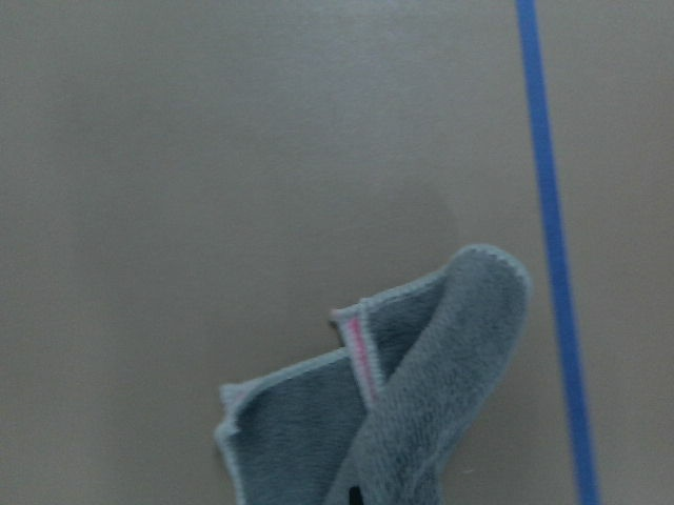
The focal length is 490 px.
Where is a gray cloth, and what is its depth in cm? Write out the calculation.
Location: (363, 421)
Edge pixels: (235, 481), (513, 345)
Size in the image = sqrt((513 - 235)**2 + (481 - 345)**2) = 309 px
Physical size ~ 13.3 cm
Depth = focal length * physical size / size in the image = 490 * 13.3 / 309 = 21.1 cm
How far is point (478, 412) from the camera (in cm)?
21.8
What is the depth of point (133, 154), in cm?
21.9
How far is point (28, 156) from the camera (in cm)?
21.5
